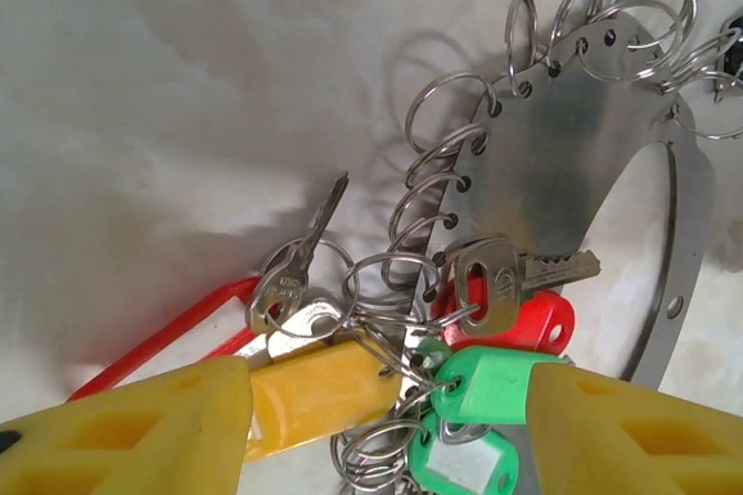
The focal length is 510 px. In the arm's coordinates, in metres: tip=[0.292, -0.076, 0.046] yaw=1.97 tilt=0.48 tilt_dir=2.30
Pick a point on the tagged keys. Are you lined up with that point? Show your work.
Tagged keys: at (491, 289)
Spot straight below the gripper: (329, 304)
Offset right in the image ≈ 0.039 m
Offset up in the image ≈ 0.001 m
Image right, in the arm's axes = (cos(yaw), sin(yaw)) = (cos(1.97), sin(1.97)) = (-0.389, 0.921)
Image up, in the arm's axes = (-sin(yaw), cos(yaw)) = (-0.921, -0.389)
Move = offset right * image right + offset up * image up = 0.039 * (-0.389, 0.921) + 0.001 * (-0.921, -0.389) = (-0.016, 0.036) m
Target = tip + move = (0.292, -0.076) + (-0.016, 0.036) = (0.276, -0.040) m
Distance to move = sqrt((-0.016)^2 + 0.036^2) = 0.039 m
Lined up (within 0.02 m)? 0.039 >= 0.02, so no
